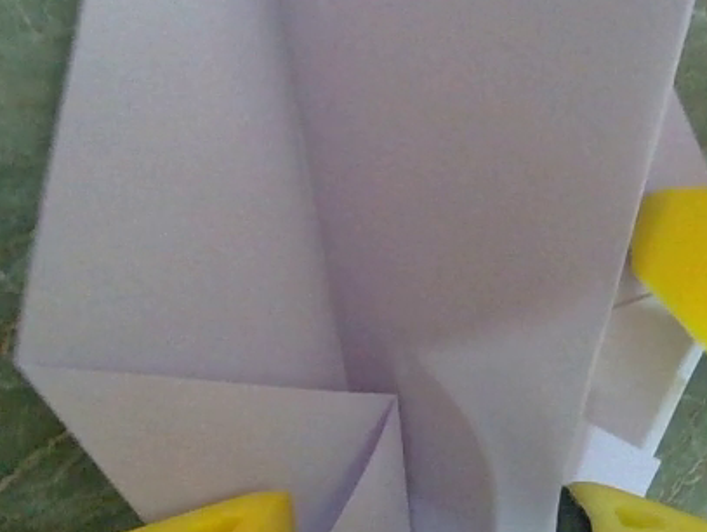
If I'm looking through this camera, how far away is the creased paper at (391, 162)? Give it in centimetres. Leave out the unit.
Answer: 10.9
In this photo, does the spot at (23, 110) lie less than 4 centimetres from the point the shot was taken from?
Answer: no
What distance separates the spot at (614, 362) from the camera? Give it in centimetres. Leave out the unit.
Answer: 13.4
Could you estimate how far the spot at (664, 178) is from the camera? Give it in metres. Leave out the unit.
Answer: 0.132
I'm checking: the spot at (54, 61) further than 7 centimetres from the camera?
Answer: yes
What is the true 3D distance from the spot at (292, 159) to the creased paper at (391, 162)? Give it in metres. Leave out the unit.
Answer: 0.016
